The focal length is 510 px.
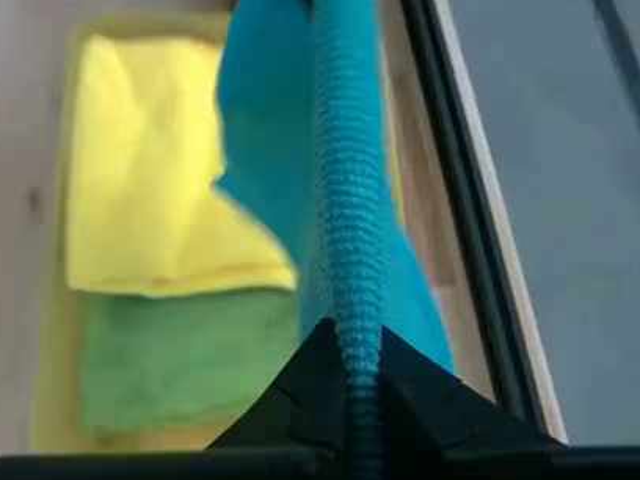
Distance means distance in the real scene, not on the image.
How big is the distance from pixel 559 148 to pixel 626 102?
342 mm

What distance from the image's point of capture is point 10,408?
0.940 ft

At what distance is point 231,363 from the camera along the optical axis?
29.8 centimetres

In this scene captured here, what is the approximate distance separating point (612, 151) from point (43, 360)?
5.568ft

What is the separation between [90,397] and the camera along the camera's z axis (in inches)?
11.57

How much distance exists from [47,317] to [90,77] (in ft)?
0.483

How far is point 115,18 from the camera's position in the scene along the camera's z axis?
38.8 centimetres

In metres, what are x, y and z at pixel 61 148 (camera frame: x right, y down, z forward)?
(-0.176, -0.062, 0.345)

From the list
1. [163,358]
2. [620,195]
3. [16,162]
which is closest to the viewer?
[163,358]

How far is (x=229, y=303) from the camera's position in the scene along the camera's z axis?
31.1cm

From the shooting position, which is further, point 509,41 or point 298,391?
point 509,41

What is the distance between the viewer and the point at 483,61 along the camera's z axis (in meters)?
1.587

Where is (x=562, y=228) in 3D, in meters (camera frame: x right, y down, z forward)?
(0.677, -0.032, 1.430)

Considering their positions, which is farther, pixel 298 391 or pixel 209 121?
pixel 209 121

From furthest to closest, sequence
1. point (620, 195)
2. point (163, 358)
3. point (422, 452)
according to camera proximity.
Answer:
point (620, 195)
point (163, 358)
point (422, 452)

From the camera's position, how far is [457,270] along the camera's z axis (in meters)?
0.361

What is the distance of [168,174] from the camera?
303 millimetres

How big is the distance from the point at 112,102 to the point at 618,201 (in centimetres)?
157.2

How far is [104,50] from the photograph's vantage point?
30.9 centimetres

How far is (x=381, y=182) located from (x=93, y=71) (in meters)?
0.269

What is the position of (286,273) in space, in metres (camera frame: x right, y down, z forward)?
(-0.021, 0.021, 0.311)

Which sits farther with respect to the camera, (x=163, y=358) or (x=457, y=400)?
(x=163, y=358)

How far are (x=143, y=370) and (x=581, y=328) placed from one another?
4.321 ft
